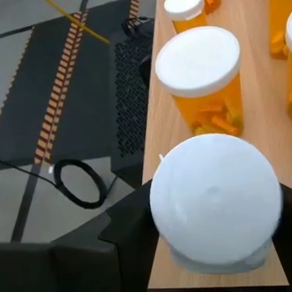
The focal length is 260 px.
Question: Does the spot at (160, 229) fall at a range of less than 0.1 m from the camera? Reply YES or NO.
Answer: YES

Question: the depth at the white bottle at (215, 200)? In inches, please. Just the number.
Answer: 2.8

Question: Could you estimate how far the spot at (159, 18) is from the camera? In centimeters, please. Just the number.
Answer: 26.2

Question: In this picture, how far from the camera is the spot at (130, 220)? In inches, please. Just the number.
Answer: 2.9

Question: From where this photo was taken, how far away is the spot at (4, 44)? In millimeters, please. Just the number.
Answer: 2702

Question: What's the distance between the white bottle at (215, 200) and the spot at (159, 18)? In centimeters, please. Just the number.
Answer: 23.8

